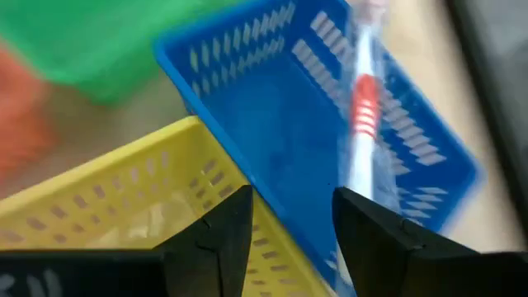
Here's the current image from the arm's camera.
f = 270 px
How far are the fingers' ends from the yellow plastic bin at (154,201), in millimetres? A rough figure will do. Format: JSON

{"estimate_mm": 83}

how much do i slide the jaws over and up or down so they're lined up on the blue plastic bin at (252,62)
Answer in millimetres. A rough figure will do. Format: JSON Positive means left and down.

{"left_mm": 20, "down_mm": -47}

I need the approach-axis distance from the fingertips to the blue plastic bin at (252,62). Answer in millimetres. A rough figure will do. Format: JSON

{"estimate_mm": 99}

